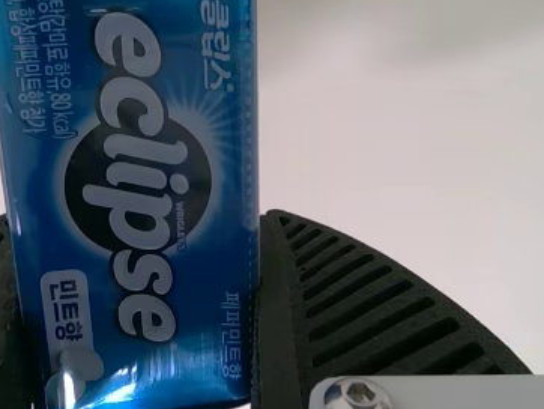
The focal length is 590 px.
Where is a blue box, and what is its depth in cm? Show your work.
Position in the image: (119, 29)
Edge pixels: (5, 181), (256, 177)
Apparent span = √((256 − 5)² + (181 − 177)²) = 251 px
Physical span ≈ 3.6 cm
Depth = focal length × physical span ÷ apparent span = 590 × 3.6 ÷ 251 = 8.5 cm
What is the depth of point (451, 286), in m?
0.191
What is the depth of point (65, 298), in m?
0.086
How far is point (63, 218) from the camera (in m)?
0.084
